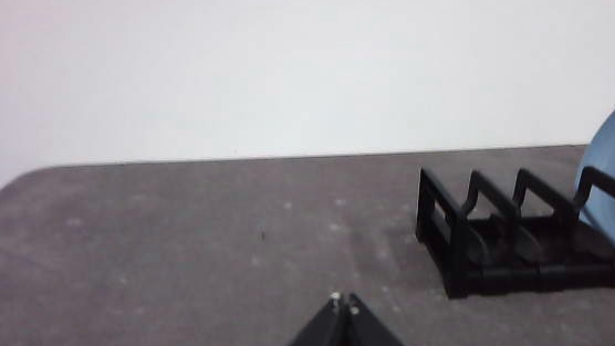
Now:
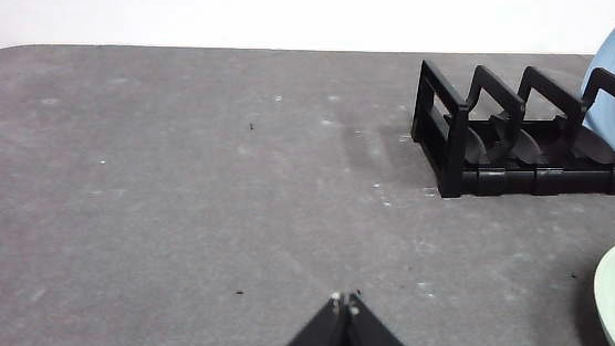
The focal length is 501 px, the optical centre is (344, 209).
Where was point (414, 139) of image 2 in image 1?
[418, 240]
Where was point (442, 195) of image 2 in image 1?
[450, 296]
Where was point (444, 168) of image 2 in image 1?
[449, 269]
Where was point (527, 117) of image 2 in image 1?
[526, 214]
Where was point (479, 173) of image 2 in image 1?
[483, 273]
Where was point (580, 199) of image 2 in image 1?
[585, 295]
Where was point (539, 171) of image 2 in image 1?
[541, 269]
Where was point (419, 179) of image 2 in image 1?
[426, 281]
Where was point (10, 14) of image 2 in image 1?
[39, 140]
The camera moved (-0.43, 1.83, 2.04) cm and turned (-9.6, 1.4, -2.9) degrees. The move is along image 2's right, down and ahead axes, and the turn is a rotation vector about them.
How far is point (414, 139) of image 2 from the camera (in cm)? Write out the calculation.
Match in image 1: (418, 240)
Lens distortion: small
Corrected for the turn = (418, 240) rotated by (9.6, -1.4, 2.9) degrees = (406, 159)
Shift in y = 159 - 139 = 20 px
Pixels from centre = 159 - 209 = -50 px
Depth = (focal length * move down - pixels from centre * move ahead) / shift = (501 * 1.83 - (-50) * 2.04) / 20 = (916.83 - (-102)) / 20 = 1018.83 / 20 = 50.9 cm
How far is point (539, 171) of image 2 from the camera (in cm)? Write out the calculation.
Match in image 1: (541, 269)
Lens distortion: small
Corrected for the turn = (541, 269) rotated by (9.6, -1.4, 2.9) degrees = (524, 194)
Shift in y = 194 - 171 = 23 px
Pixels from centre = 194 - 209 = -15 px
Depth = (focal length * move down - pixels from centre * move ahead) / shift = (501 * 1.83 - (-15) * 2.04) / 23 = (916.83 - (-30.6)) / 23 = 947.43 / 23 = 41.2 cm
